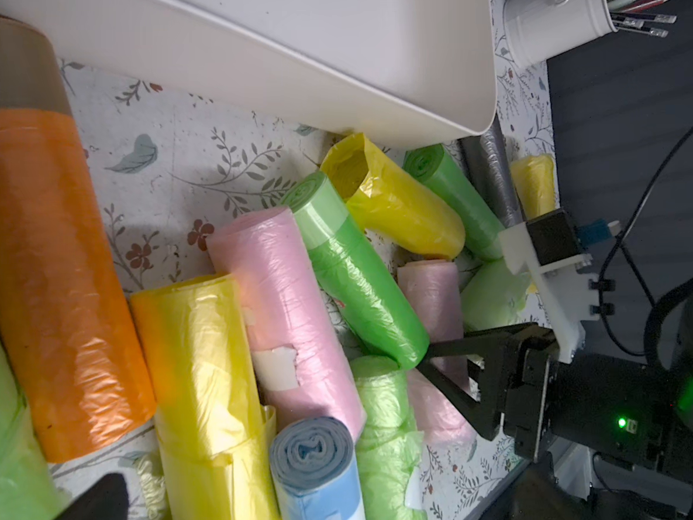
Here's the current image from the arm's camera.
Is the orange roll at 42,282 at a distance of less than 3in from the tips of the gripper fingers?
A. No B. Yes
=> A.
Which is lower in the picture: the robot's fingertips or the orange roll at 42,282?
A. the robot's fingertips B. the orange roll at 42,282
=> A.
